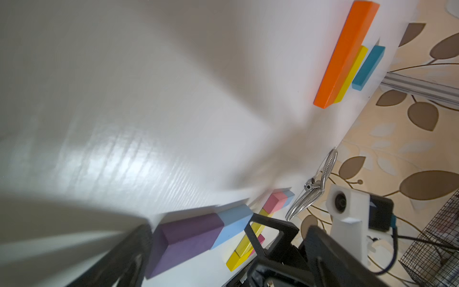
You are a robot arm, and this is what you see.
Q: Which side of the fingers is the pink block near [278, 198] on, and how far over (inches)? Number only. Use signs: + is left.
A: -3.1
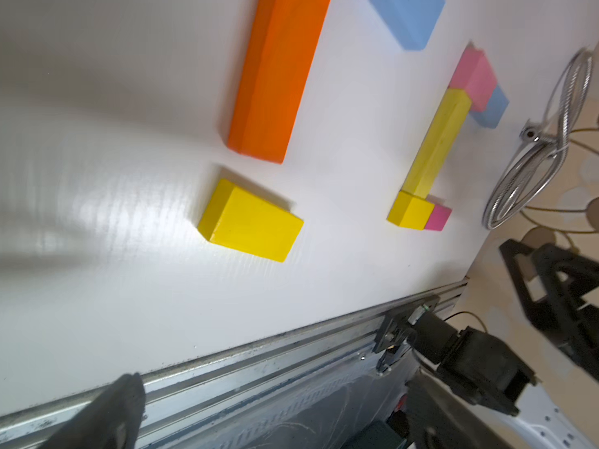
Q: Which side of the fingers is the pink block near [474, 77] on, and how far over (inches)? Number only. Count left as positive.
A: -6.5
